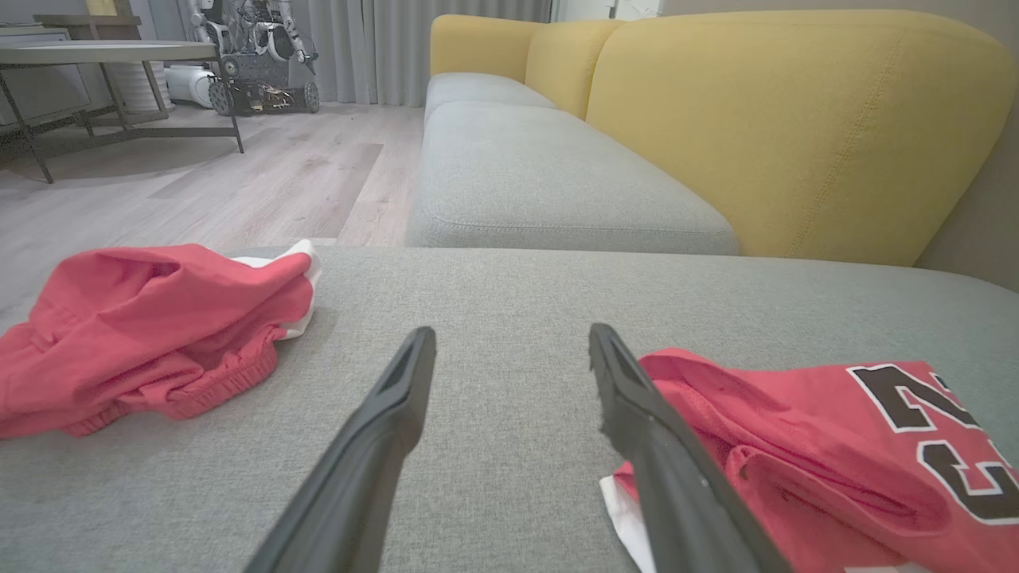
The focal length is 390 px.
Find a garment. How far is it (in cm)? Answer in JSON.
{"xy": [150, 331], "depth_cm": 20.2}
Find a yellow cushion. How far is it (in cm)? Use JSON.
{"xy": [818, 116], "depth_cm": 57.4}
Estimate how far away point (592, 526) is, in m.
0.184
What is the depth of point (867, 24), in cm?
53.0
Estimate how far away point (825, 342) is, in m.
0.311
